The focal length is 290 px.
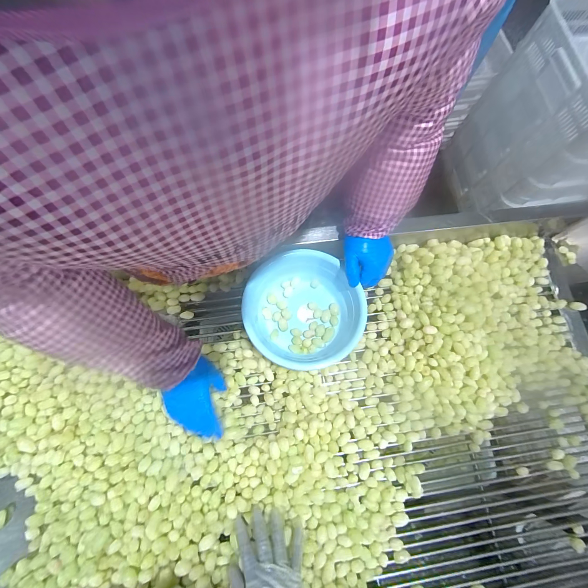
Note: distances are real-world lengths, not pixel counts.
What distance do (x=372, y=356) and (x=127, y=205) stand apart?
0.511 meters

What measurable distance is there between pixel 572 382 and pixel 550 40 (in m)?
0.816

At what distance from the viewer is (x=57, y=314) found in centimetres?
31.4

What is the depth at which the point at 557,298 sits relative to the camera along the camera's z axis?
632 millimetres

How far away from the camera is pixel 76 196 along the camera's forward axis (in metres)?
0.147

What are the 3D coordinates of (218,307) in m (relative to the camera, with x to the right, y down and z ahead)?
(-0.159, 0.029, 0.604)

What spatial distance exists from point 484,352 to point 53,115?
65.8 cm

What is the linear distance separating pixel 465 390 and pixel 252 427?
1.333ft

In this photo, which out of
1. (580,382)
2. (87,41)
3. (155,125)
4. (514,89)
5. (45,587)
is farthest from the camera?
(514,89)

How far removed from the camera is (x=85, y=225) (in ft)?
0.527

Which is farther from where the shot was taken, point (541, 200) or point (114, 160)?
point (541, 200)

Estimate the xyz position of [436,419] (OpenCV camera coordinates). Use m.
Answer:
(0.271, 0.239, 0.544)

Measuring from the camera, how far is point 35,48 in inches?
4.14

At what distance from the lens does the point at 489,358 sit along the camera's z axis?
54.8 centimetres

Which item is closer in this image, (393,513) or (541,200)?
(393,513)

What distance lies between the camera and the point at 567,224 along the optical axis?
2.189 ft

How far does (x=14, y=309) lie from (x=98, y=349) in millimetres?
92

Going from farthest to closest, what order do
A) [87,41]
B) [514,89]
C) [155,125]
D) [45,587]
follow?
[514,89], [45,587], [155,125], [87,41]

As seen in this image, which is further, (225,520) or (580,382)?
(580,382)

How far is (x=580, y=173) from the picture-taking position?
723 mm

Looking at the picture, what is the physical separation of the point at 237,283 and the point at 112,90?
48.2 cm

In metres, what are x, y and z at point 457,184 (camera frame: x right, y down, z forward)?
(0.612, -0.409, 1.071)

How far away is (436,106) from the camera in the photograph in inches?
13.61
